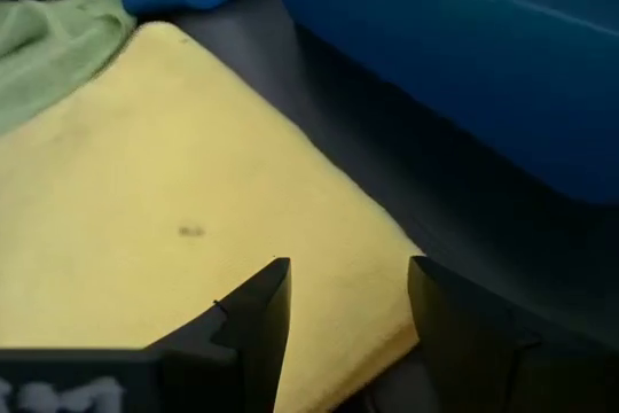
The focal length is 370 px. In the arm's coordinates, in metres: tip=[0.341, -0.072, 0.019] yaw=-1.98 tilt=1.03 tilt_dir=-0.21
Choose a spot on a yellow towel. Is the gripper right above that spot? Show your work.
Yellow towel: pixel (126, 205)
Spot straight below the gripper: (364, 300)
Offset right in the picture: about -0.118 m
Offset up in the picture: about 0.066 m
Picture right, in the arm's axes = (cos(yaw), sin(yaw)) = (cos(-1.98), sin(-1.98)) = (-0.398, -0.917)
Picture up, in the arm's axes = (-sin(yaw), cos(yaw)) = (0.917, -0.398)
Move = offset right * picture right + offset up * picture up = -0.118 * (-0.398, -0.917) + 0.066 * (0.917, -0.398) = (0.107, 0.082) m
Target = tip + move = (0.341, -0.072) + (0.107, 0.082) = (0.448, 0.010) m
Length of the move = sqrt(0.107^2 + 0.082^2) = 0.135 m
Lined up (within 0.02 m)? 0.135 >= 0.02, so no
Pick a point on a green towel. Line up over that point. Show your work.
Green towel: pixel (53, 39)
Spot straight below the gripper: (364, 300)
Offset right in the picture: about -0.275 m
Offset up in the picture: about 0.293 m
Picture right, in the arm's axes = (cos(yaw), sin(yaw)) = (cos(-1.98), sin(-1.98)) = (-0.398, -0.917)
Picture up, in the arm's axes = (-sin(yaw), cos(yaw)) = (0.917, -0.398)
Move = offset right * picture right + offset up * picture up = -0.275 * (-0.398, -0.917) + 0.293 * (0.917, -0.398) = (0.378, 0.136) m
Target = tip + move = (0.341, -0.072) + (0.378, 0.136) = (0.719, 0.064) m
Length of the move = sqrt(0.378^2 + 0.136^2) = 0.402 m
Lined up before the move (within 0.02 m)? 0.402 >= 0.02, so no
